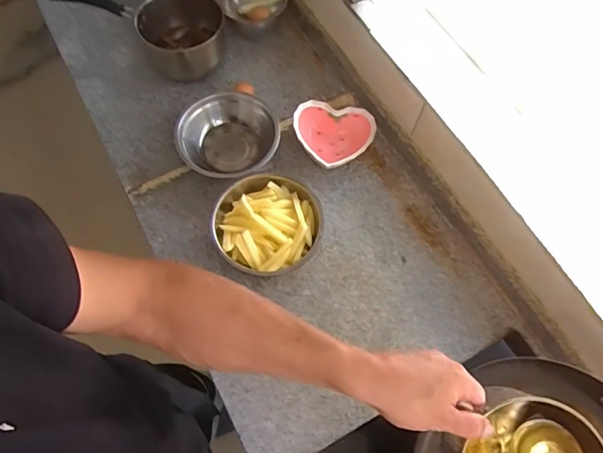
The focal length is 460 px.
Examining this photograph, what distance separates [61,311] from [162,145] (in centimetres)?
61.5

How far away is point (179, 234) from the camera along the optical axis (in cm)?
80.6

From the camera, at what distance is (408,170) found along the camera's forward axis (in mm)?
845

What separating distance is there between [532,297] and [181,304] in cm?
56.7

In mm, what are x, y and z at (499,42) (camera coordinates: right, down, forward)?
(314, -292, 727)

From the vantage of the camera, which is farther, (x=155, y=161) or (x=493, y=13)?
(x=155, y=161)

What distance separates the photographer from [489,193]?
0.714 meters

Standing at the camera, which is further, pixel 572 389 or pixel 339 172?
pixel 339 172

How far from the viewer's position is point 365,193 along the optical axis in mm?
836

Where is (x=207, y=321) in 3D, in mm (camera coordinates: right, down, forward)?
(-84, 84, 405)

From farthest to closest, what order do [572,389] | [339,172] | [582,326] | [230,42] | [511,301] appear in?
[230,42] > [339,172] > [511,301] > [582,326] > [572,389]

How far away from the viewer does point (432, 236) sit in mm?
801

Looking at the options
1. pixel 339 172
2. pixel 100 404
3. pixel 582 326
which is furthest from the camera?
pixel 339 172

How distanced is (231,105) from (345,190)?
0.266m

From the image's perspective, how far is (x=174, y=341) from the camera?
41.2cm

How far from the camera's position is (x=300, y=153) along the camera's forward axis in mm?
880

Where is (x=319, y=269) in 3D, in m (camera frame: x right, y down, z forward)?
(0.030, 0.073, 0.775)

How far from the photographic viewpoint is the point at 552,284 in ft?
2.275

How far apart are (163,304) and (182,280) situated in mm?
27

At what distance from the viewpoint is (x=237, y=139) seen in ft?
2.890

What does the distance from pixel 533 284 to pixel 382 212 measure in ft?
0.876

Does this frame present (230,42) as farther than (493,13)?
Yes

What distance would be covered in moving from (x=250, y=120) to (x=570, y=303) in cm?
61.4
